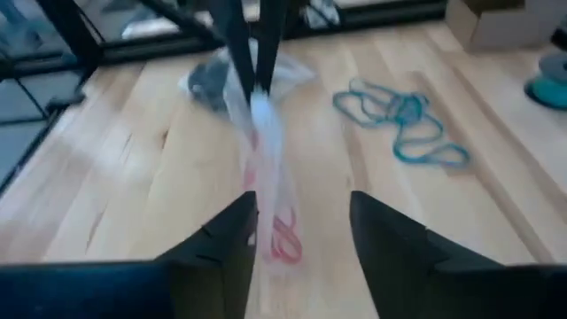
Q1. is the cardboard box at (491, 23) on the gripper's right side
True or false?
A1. true

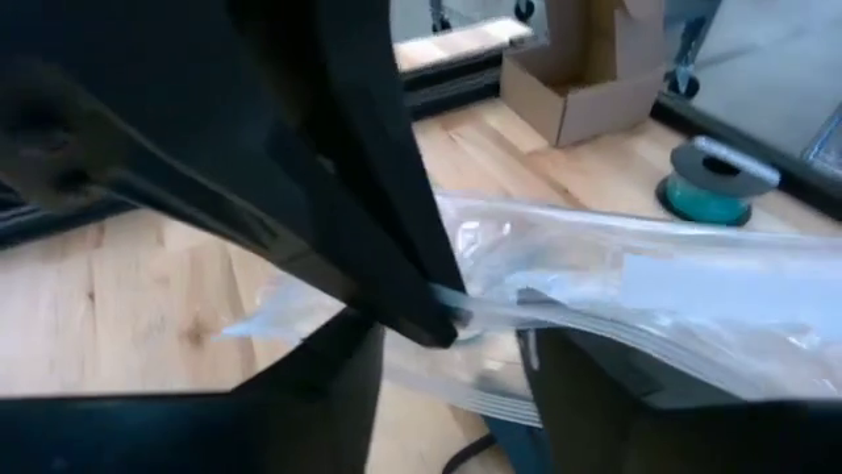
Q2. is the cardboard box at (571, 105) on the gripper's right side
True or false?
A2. true

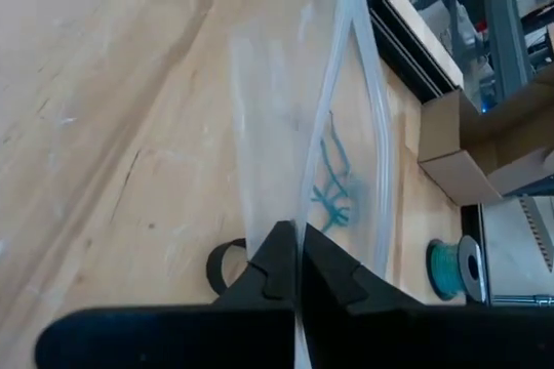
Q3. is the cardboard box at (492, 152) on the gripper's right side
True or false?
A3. true

